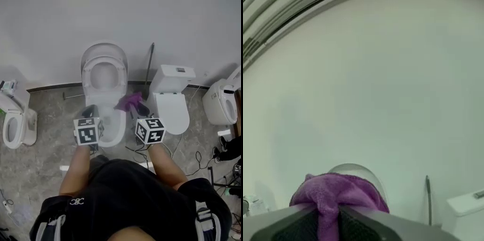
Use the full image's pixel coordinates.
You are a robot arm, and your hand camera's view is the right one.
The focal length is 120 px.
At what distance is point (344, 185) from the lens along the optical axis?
9.2cm

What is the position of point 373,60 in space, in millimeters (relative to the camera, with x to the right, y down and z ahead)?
(93, -468, 923)

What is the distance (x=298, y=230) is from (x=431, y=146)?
2.978 ft

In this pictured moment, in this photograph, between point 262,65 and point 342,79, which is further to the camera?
point 262,65

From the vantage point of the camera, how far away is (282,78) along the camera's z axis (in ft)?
3.526

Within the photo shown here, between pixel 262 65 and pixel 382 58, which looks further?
pixel 262 65

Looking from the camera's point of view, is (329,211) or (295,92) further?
(295,92)

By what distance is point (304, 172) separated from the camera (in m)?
0.917

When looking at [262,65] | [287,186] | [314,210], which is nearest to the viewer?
[314,210]

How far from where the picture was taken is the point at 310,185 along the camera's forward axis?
0.085 metres

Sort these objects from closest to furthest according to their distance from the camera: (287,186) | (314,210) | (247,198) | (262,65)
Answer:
(314,210) → (247,198) → (287,186) → (262,65)

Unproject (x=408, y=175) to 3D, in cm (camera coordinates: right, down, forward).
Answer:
(34.2, 36.8, 78.6)

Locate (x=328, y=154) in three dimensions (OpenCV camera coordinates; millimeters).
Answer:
(-279, 277, 899)

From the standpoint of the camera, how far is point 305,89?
100.2 cm

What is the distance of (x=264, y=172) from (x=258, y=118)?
72.4 centimetres

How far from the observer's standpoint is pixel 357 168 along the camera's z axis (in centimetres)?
56.1

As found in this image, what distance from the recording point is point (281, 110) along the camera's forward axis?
40.77 inches

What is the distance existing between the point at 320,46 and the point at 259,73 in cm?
98.3

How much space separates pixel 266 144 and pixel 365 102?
1.211 meters

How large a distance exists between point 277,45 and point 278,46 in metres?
0.046

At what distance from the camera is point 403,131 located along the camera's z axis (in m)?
0.832

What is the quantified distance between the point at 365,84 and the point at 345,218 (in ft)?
2.990

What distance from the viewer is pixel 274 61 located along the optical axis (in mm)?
1137
